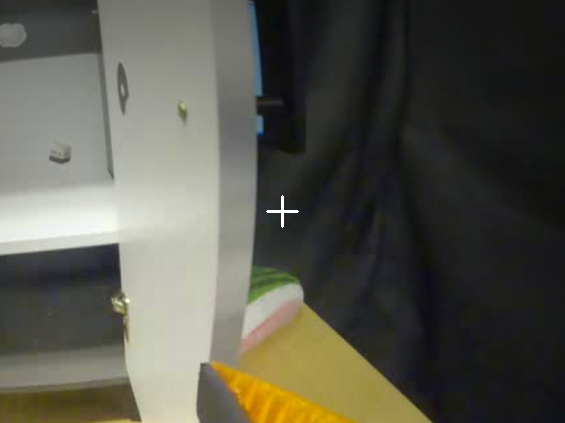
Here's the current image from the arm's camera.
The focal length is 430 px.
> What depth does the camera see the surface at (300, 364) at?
0.664 metres
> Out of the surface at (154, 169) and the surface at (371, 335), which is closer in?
The surface at (154, 169)
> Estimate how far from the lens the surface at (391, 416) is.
0.567 metres
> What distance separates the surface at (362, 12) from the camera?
0.868 metres
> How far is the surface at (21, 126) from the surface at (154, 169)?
0.460 metres
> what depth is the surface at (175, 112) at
0.174 metres
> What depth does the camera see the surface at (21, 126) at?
0.536 metres
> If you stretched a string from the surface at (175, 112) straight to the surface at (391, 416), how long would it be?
0.605 metres
